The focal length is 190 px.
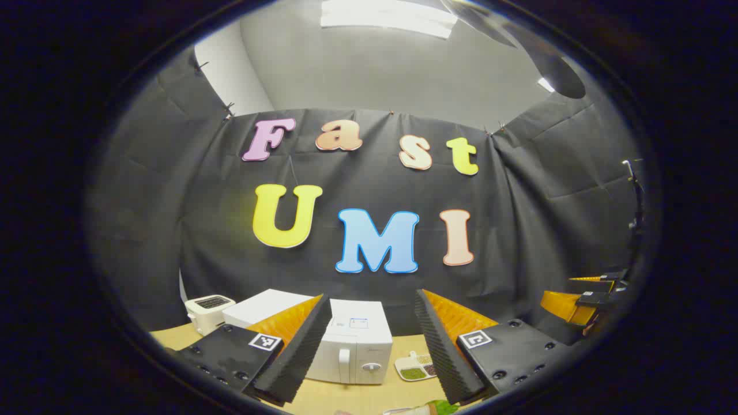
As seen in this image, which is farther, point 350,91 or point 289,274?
point 350,91

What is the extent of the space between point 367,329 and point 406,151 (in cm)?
91.7

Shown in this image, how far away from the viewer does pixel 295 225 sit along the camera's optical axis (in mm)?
779

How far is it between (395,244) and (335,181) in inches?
17.38

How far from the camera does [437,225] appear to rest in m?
0.85

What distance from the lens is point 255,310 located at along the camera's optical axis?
0.39 m

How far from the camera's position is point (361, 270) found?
771 millimetres

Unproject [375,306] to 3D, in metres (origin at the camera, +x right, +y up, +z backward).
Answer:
(0.019, -0.360, -0.540)

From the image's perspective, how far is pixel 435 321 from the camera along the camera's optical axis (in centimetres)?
9.2

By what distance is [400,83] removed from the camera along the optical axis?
5.431ft

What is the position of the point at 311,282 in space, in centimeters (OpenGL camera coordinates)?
(-25.5, -35.3, -72.5)

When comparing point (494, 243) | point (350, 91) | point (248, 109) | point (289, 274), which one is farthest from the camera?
point (350, 91)

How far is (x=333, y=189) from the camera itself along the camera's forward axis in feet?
2.83

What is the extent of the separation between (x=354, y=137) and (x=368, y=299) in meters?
0.92

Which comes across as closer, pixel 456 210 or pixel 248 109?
pixel 456 210

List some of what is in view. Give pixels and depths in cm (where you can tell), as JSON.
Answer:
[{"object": "white microwave oven", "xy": [351, 346], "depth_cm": 29.8}, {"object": "small divided dish", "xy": [414, 368]}, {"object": "white toaster", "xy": [208, 311]}, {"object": "wooden table", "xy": [358, 395]}]

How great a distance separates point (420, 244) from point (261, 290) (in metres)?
0.78

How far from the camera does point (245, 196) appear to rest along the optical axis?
0.78m
